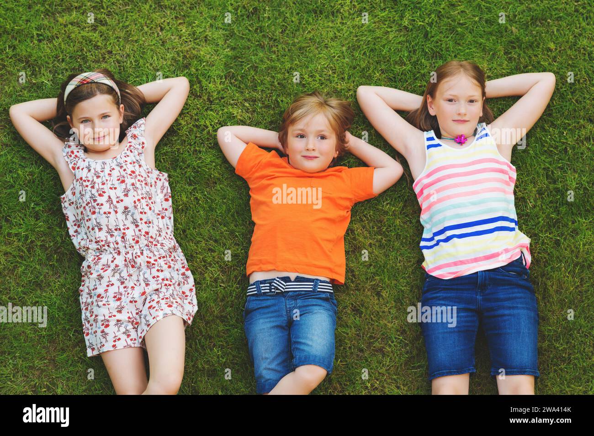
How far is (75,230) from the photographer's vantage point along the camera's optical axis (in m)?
3.33

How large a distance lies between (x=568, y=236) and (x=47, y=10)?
390 centimetres

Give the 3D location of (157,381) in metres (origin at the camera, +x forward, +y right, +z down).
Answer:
(2.94, -0.78, 0.92)

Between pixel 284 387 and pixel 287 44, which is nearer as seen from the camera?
pixel 284 387

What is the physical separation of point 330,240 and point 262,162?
2.21 feet

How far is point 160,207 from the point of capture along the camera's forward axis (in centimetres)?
338

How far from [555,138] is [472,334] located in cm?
149

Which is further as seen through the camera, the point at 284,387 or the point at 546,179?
the point at 546,179

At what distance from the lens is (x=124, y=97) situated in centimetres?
348

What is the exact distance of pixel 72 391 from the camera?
10.8 feet

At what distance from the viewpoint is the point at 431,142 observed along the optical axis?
3420 mm

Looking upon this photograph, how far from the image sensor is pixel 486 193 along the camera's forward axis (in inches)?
128

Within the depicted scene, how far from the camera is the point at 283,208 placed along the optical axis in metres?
3.30

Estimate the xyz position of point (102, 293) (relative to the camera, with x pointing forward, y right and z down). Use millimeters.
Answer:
(3113, -1155, 451)

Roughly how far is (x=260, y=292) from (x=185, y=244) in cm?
66

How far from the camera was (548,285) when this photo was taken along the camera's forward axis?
135 inches

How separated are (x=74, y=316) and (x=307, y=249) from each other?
1.57 meters

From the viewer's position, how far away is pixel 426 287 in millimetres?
3326

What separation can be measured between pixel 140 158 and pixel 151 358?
4.10 feet

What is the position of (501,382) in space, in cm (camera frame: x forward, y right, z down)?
(311, 121, 98)
